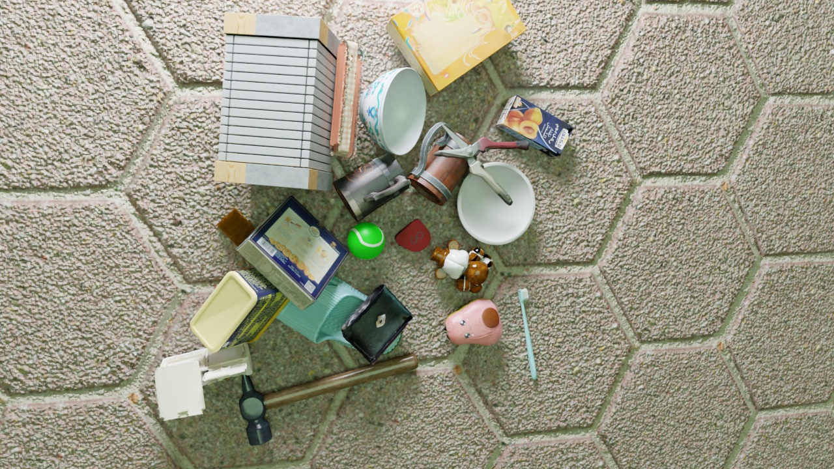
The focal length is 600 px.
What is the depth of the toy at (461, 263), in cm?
108.6
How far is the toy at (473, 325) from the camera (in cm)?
110.2
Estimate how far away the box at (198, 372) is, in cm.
94.2
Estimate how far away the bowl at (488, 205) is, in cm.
109.5
